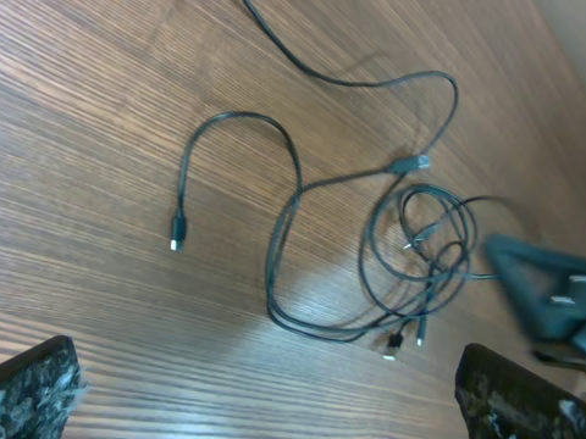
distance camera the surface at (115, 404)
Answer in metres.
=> around 0.263 metres
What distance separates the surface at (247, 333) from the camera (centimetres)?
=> around 31.9 centimetres
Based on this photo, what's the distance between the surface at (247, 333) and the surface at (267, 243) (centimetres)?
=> around 7.5 centimetres
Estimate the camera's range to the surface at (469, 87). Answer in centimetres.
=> around 44.9 centimetres
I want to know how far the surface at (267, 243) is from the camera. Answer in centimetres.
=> around 31.9 centimetres
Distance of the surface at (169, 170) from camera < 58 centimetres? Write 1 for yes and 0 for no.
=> 1
